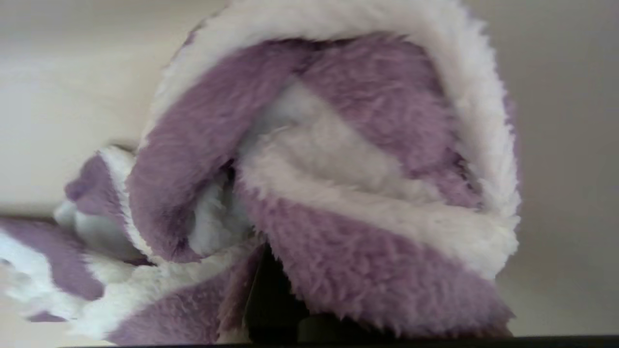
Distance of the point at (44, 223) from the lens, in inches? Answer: approx. 6.2 in
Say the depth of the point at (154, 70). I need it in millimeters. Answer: approx. 143 mm
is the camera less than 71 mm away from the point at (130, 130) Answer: no
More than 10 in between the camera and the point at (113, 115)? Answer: no
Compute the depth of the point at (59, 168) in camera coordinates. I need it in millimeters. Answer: approx. 155 mm
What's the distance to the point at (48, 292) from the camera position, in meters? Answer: approx. 0.155 m
